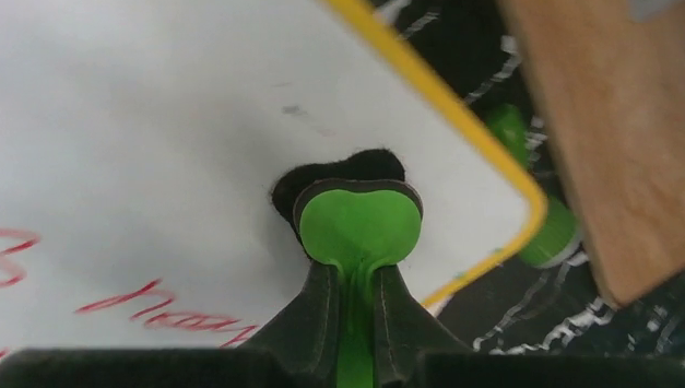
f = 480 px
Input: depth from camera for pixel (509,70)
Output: About 10.0 in.
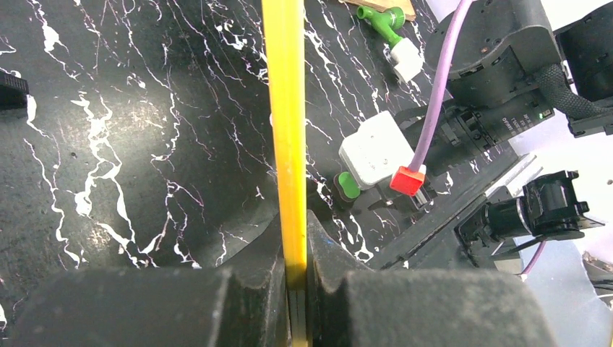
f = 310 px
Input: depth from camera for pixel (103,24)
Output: About 12.5 in.
